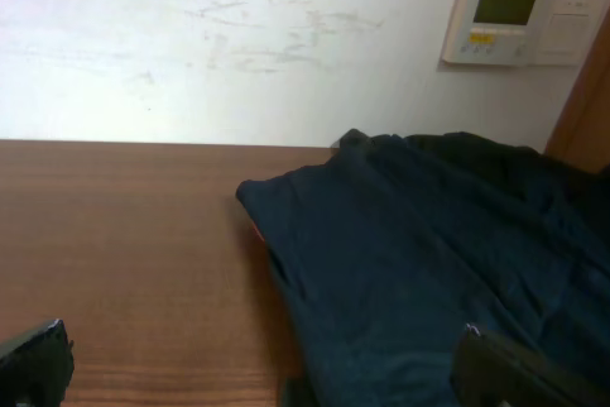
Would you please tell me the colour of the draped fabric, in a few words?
Dark navy blue
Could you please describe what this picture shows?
A dark navy cloth or garment is draped over a brown wood-grain surface, with a scuffed white wall and a wall-mounted control panel behind it and dark gripper tips at the lower edges.
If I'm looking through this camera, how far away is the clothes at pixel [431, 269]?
13.4 inches
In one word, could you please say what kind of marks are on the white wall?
Scuffs
